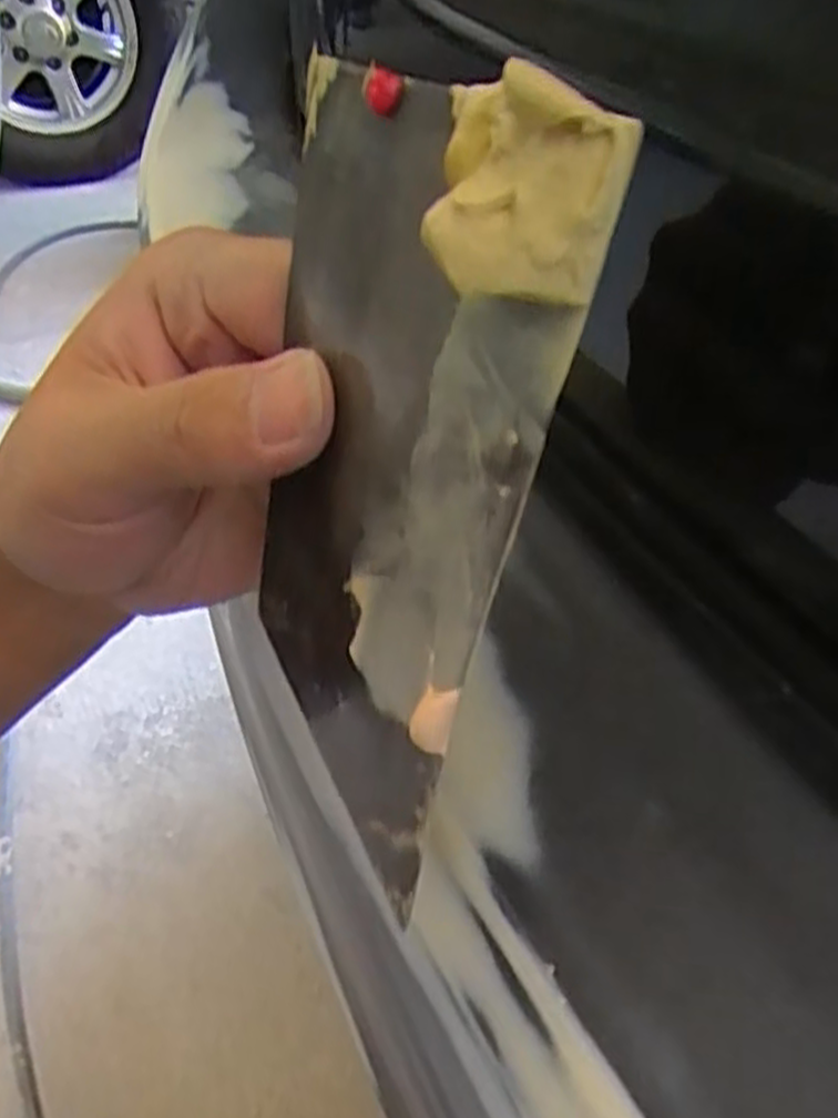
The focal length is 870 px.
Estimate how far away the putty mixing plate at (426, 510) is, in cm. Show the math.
Endpoints: (481, 87), (399, 923)
True size ≈ 14.4 cm
Apparent size = √((481 - 399)² + (923 - 87)²) = 840 px
Depth = focal length × true size / apparent size = 870 × 14.4 / 840 = 14.9 cm
